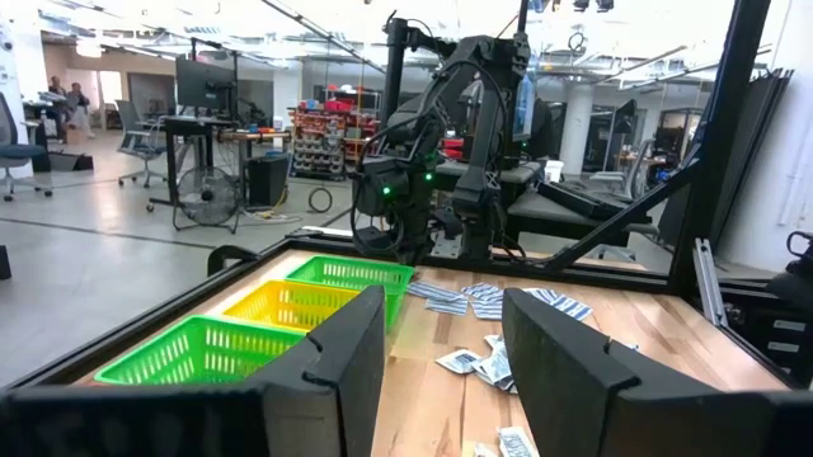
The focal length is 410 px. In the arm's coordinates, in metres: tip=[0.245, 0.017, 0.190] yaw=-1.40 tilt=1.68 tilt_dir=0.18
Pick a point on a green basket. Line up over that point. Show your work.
Green basket: at (210, 351)
Spot straight below the gripper: below the picture
Gap right in the picture ≈ -0.188 m
Gap up in the picture ≈ 0.247 m
Picture right, in the arm's axes = (cos(yaw), sin(yaw)) = (cos(-1.40), sin(-1.40)) = (0.170, -0.985)
Picture up, in the arm's axes = (-sin(yaw), cos(yaw)) = (0.985, 0.170)
Move = gap right × picture right + gap up × picture up = -0.188 × (0.170, -0.985) + 0.247 × (0.985, 0.170) = (0.211, 0.227) m
Target = tip + move = (0.245, 0.017) + (0.211, 0.227) = (0.456, 0.244) m
Distance to move = √(0.211² + 0.227²) = 0.310 m
Lined up already (within 0.02 m)? 0.310 ≥ 0.02, so no
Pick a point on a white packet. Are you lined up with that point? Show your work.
White packet: at (459, 361)
Spot straight below the gripper: below the picture
Gap right in the picture ≈ 0.058 m
Gap up in the picture ≈ 0.294 m
Picture right, in the arm's axes = (cos(yaw), sin(yaw)) = (cos(-1.40), sin(-1.40)) = (0.170, -0.985)
Picture up, in the arm's axes = (-sin(yaw), cos(yaw)) = (0.985, 0.170)
Move = gap right × picture right + gap up × picture up = 0.058 × (0.170, -0.985) + 0.294 × (0.985, 0.170) = (0.299, -0.007) m
Target = tip + move = (0.245, 0.017) + (0.299, -0.007) = (0.544, 0.010) m
Distance to move = √(0.299² + (-0.007)²) = 0.299 m
Lined up (within 0.02 m)? 0.299 ≥ 0.02, so no
